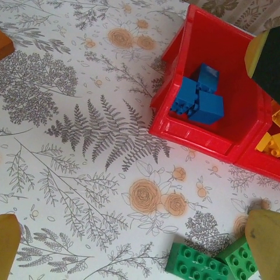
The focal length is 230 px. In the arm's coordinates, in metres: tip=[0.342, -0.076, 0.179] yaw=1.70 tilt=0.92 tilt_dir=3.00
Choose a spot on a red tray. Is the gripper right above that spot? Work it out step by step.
Red tray: pixel (196, 140)
Where the gripper would land: (79, 235)
Gap right in the picture ≈ 0.129 m
Gap up in the picture ≈ 0.106 m
Picture right, in the arm's axes = (cos(yaw), sin(yaw)) = (cos(1.70), sin(1.70)) = (-0.129, 0.992)
Picture up, in the arm's axes = (-sin(yaw), cos(yaw)) = (-0.992, -0.129)
Move = gap right × picture right + gap up × picture up = 0.129 × (-0.129, 0.992) + 0.106 × (-0.992, -0.129) = (-0.122, 0.114) m
New position = tip + move = (0.342, -0.076) + (-0.122, 0.114) = (0.220, 0.038) m
Length of the move = √((-0.122)² + 0.114²) = 0.167 m
Lined up (within 0.02 m)? 0.167 ≥ 0.02, so no
